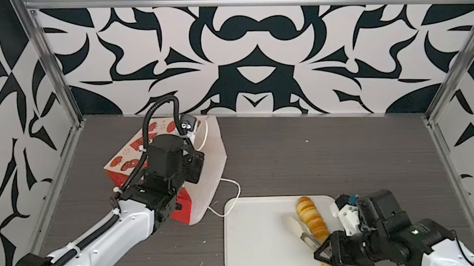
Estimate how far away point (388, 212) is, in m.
0.65
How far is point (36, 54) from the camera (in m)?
1.06
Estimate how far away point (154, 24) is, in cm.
102.1
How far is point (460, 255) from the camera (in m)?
0.54
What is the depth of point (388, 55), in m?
1.12
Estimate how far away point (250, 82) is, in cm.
117.3
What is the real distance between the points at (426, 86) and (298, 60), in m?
0.42
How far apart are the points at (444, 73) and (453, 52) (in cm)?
7.7
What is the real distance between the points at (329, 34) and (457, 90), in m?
0.45
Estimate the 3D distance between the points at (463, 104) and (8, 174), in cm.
127.4
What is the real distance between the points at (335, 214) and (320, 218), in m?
0.19
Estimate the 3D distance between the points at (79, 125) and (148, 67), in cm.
32.7
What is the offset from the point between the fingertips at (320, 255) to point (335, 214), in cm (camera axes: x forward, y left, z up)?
-2.8, -2.7, 9.5
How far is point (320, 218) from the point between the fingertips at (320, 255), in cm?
17.1
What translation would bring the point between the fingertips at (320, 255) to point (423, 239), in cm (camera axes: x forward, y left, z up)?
-23.5, -11.0, 8.8
